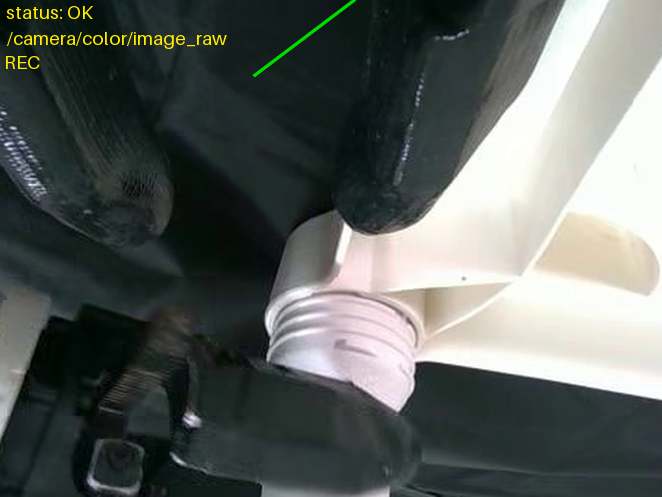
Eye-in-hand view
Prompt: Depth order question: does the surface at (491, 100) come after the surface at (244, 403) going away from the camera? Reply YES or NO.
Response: NO

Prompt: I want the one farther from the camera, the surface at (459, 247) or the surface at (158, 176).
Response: The surface at (459, 247) is more distant.

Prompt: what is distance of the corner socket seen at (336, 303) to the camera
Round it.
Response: The corner socket seen at (336, 303) sits about 17 centimetres away.

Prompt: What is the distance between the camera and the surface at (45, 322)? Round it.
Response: Maybe 13 centimetres.

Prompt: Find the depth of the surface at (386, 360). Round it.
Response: 17 centimetres from the camera.

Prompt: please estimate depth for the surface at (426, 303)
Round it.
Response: It's roughly 19 centimetres from the lens.

